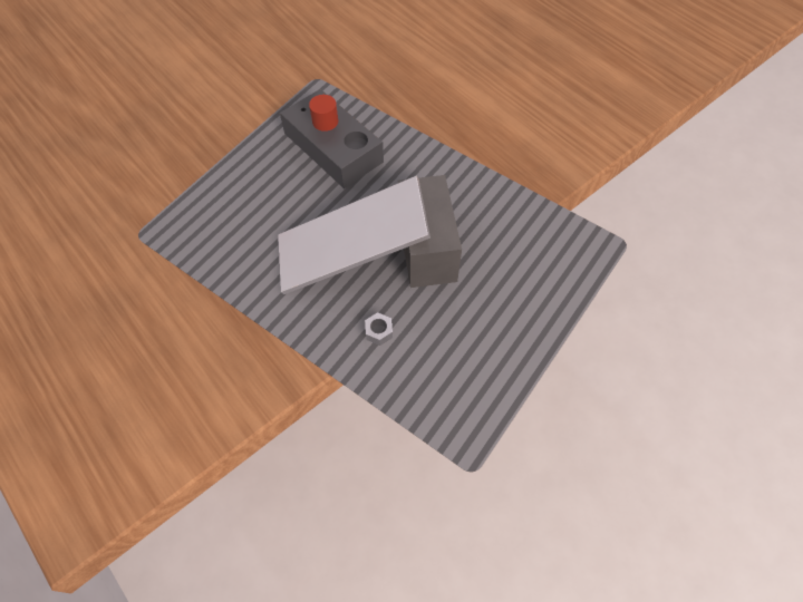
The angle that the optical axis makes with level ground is 61 degrees.
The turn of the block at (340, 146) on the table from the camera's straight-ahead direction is 41 degrees.
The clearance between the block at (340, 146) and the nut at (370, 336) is 13 centimeters.
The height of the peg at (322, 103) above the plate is 2 centimeters.
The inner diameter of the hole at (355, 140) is 2 centimeters.
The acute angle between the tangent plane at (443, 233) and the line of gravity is 90 degrees.
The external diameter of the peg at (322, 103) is 2 centimeters.
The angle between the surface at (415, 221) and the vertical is 65 degrees.
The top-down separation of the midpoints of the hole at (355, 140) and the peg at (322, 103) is 3 centimeters.
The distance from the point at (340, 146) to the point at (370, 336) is 17 centimeters.
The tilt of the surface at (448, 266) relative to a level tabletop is 90 degrees.
